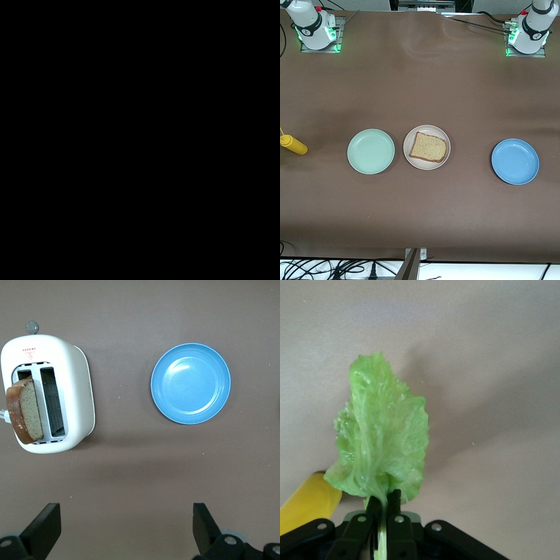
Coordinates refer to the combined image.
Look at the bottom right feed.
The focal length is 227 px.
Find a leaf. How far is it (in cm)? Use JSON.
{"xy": [380, 450], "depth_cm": 13.7}
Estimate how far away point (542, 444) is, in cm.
21.6
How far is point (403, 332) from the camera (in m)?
0.19
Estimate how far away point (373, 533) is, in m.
0.12
